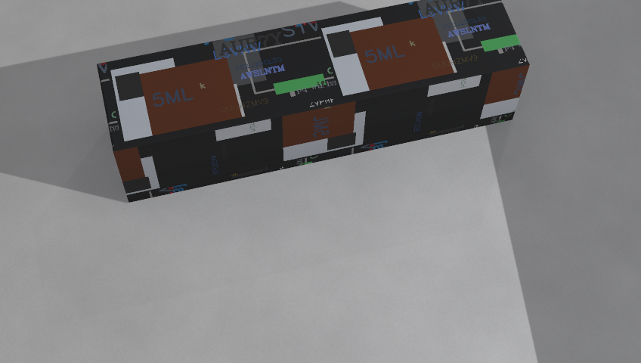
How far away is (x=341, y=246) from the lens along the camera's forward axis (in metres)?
0.437

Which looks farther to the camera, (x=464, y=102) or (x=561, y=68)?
(x=561, y=68)

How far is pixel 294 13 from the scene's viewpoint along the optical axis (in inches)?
19.60

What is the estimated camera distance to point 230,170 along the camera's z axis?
44.3 cm

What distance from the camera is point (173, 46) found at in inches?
19.18

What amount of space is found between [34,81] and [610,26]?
0.272 meters

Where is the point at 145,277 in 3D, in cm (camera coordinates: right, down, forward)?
(-7.2, 4.0, 42.8)

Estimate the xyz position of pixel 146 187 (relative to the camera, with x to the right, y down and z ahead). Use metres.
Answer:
(-0.074, 0.003, 0.438)

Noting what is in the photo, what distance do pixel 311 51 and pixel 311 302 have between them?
0.104m

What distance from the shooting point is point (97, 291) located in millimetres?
425

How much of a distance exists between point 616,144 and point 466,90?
79mm

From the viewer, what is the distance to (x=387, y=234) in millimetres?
439

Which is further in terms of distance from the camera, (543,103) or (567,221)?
(543,103)

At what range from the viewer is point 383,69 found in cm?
42.9

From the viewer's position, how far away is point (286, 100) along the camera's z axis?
420mm

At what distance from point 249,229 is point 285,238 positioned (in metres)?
0.016

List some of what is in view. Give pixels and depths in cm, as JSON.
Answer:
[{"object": "box", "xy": [309, 93], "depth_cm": 42.2}]
